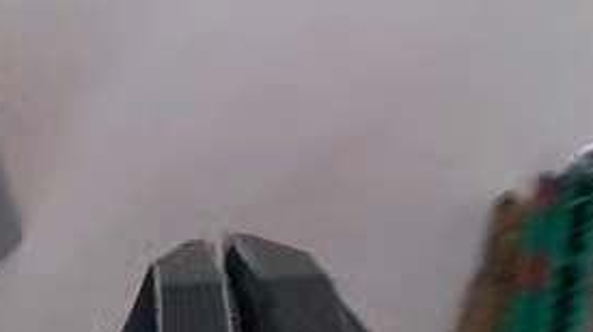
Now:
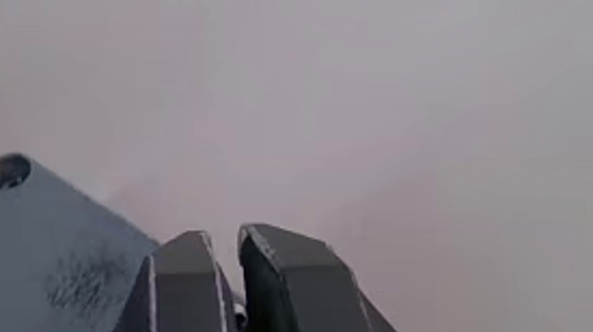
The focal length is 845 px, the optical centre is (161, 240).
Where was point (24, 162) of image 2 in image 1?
out of view
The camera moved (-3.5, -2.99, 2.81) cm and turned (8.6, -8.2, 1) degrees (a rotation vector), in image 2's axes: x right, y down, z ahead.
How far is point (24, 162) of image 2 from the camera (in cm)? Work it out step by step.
In image 1: out of view, so can't triangulate
Depth by eye ≈ 14.6 cm
